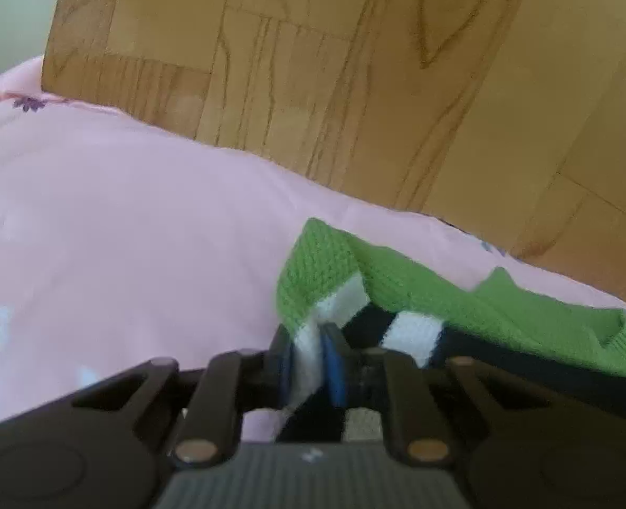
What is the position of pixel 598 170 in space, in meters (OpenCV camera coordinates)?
(0.208, -0.059, 0.225)

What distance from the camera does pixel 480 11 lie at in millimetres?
183

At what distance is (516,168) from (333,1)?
6.52 inches

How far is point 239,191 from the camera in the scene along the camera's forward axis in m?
0.233

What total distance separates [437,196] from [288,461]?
0.245m

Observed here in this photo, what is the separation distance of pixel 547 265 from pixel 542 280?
0.024m

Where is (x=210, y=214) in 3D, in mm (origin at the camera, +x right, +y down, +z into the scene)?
(-57, -22, 211)

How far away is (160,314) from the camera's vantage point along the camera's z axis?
156 millimetres

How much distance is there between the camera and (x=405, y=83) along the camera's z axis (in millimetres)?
227

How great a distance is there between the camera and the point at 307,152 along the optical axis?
0.887 ft

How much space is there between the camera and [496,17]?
183 millimetres

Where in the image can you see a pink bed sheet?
(81, 238)

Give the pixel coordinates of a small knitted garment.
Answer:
(456, 301)

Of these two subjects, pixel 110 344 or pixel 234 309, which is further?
pixel 234 309

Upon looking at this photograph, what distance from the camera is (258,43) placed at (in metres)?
0.225

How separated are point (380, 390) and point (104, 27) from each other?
0.297 meters

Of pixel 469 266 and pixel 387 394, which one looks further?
pixel 469 266

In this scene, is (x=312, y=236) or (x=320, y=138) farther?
(x=320, y=138)

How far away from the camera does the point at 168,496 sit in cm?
4.8
